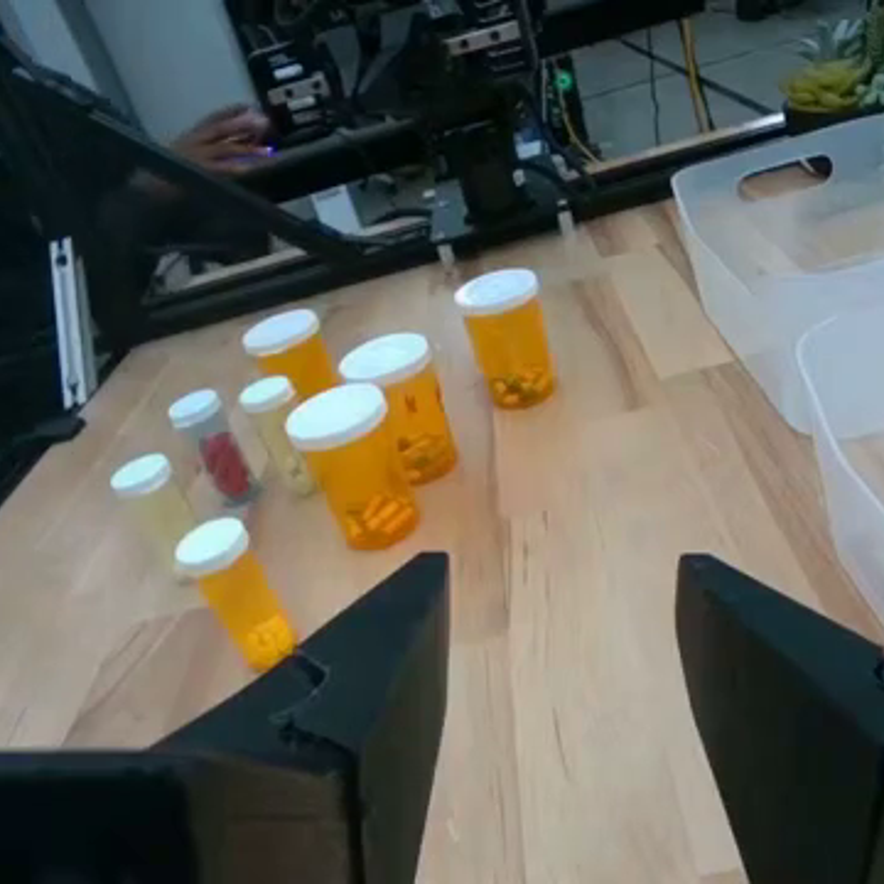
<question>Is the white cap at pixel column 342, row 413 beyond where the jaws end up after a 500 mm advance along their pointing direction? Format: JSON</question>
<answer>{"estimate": false}</answer>
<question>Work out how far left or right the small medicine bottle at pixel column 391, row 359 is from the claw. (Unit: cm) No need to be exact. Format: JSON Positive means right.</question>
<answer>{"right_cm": -6}</answer>
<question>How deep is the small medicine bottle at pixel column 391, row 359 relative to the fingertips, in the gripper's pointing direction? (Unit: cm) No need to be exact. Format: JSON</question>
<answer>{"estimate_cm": 28}</answer>
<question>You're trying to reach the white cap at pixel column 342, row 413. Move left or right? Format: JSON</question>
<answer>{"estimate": "left"}</answer>
